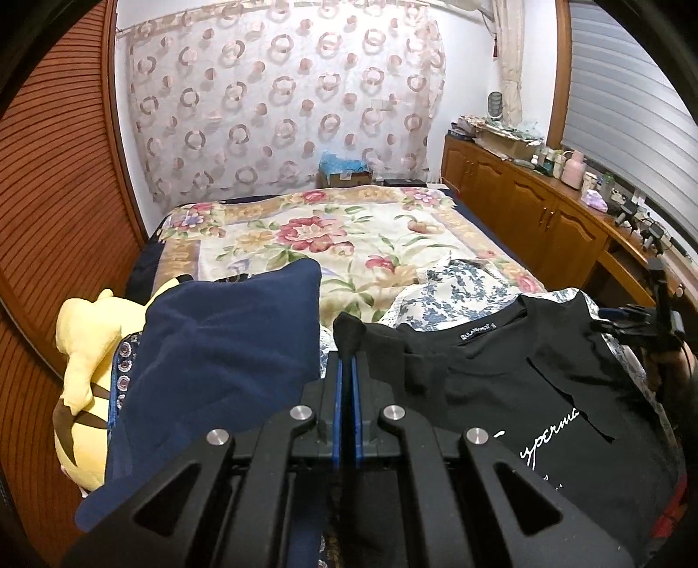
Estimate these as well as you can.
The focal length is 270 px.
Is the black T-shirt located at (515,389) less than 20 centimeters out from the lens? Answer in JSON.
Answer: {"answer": false}
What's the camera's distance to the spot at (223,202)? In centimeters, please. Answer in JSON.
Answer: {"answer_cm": 114.4}
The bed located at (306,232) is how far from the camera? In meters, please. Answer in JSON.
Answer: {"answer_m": 1.001}
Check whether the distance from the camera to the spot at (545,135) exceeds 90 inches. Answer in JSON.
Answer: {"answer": false}
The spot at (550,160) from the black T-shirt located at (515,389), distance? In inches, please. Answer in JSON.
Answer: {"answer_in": 70.6}
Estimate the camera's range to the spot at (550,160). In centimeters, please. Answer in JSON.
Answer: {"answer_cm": 122.6}
